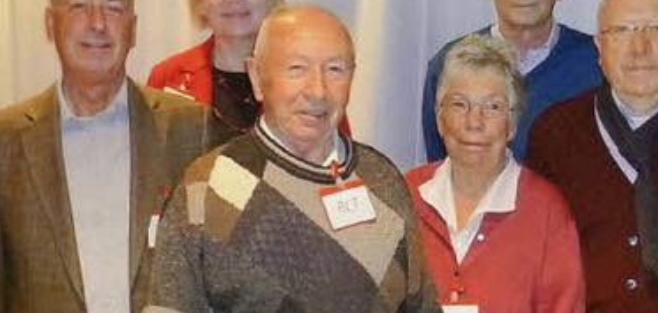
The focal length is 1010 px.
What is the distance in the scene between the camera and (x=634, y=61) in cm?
243

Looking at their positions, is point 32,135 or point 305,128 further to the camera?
point 32,135

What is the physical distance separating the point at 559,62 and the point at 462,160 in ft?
2.66

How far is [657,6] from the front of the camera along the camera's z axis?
2.44 meters

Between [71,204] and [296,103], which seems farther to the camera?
[71,204]

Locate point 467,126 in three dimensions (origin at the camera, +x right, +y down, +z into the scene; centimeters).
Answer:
(32, -7, 234)

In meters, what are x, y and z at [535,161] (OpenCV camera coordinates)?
(0.52, 0.01, 2.57)

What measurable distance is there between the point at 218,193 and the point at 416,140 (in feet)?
6.59

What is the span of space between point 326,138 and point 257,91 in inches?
7.2

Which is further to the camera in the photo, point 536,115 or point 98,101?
point 536,115

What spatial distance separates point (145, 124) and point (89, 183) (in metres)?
0.19

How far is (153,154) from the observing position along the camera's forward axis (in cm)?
243

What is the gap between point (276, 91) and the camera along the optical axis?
2044 mm

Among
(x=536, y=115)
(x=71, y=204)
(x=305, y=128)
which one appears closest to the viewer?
(x=305, y=128)

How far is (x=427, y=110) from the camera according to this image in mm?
3240

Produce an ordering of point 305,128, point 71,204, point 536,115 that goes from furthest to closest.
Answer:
point 536,115 > point 71,204 > point 305,128

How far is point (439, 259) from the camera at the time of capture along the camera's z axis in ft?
7.64

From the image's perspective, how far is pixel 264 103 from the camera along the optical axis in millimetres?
2093

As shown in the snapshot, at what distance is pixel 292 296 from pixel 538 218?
68cm

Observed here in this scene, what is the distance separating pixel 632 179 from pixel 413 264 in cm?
66

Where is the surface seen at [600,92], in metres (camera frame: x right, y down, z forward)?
(0.68, -0.16, 2.53)

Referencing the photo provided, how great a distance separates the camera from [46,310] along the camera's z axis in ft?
7.70

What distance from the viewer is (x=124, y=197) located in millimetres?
2415
